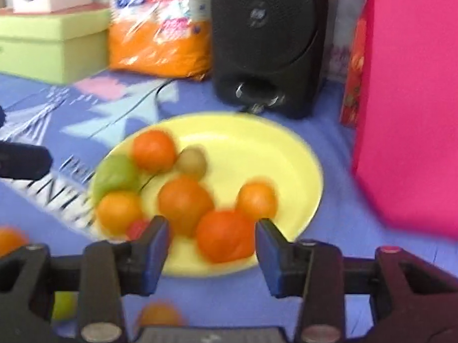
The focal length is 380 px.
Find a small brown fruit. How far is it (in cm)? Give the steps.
Location: (192, 162)
Opposite edges: (177, 156), (206, 167)
Apparent span = √((206 - 177)² + (167 - 156)²) = 31 px
True span ≈ 2.9 cm
Depth = focal length × true span / apparent span = 380 × 2.9 / 31 = 35.5 cm
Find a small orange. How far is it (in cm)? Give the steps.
Location: (256, 199)
Opposite edges: (240, 188), (276, 211)
Apparent span = √((276 - 240)² + (211 - 188)²) = 43 px
True span ≈ 3.3 cm
Depth = focal length × true span / apparent span = 380 × 3.3 / 43 = 29.2 cm
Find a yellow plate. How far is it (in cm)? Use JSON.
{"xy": [299, 159], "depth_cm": 33.7}
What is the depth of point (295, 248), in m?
0.096
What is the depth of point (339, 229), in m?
0.277
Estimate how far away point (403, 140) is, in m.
0.267
